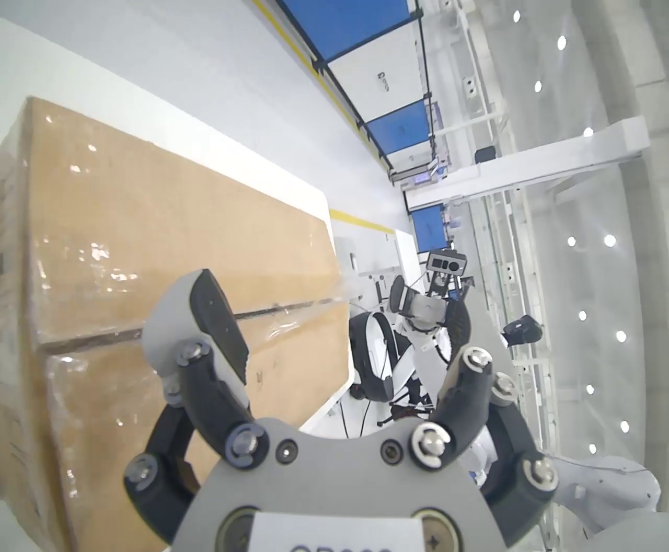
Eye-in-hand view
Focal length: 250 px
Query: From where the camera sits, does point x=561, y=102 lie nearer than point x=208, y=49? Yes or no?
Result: No
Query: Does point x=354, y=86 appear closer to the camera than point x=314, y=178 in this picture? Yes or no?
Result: No
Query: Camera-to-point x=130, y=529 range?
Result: About 0.11 m
